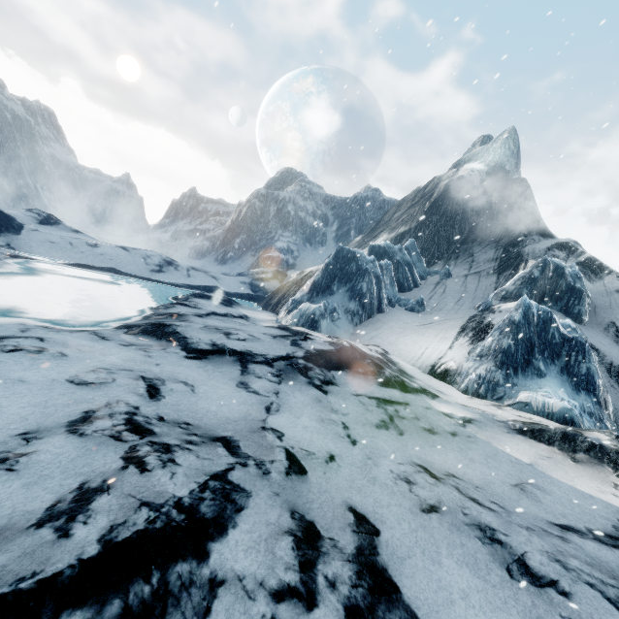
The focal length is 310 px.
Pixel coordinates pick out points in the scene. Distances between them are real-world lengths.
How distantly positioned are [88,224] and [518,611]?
308ft

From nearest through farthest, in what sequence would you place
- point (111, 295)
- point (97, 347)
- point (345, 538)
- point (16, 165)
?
point (345, 538) → point (97, 347) → point (111, 295) → point (16, 165)

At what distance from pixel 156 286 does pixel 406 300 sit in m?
23.9

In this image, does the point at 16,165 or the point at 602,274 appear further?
the point at 16,165

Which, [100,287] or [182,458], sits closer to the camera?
[182,458]

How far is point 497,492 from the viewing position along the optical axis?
6.65 meters

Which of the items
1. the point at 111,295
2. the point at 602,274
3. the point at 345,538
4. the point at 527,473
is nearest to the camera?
the point at 345,538

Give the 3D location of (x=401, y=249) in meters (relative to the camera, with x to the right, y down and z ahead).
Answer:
(9.94, -6.47, 33.62)

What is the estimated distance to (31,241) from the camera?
30650 mm

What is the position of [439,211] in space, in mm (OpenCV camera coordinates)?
(16856, -12722, 40050)

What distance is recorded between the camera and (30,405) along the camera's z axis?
5.25 m

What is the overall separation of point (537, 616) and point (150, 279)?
1344 inches

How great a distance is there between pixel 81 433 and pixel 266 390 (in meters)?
4.58

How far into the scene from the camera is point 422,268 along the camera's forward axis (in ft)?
115

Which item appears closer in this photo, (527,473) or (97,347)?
(527,473)

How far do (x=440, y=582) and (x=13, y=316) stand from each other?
1470cm

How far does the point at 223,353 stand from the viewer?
1042cm

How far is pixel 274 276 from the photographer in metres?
48.5

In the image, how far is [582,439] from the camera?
32.0ft

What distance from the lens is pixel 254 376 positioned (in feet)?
30.5

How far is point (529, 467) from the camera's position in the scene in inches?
324

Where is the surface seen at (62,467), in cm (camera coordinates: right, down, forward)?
(-304, 194, 382)

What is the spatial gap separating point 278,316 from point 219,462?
2057 centimetres
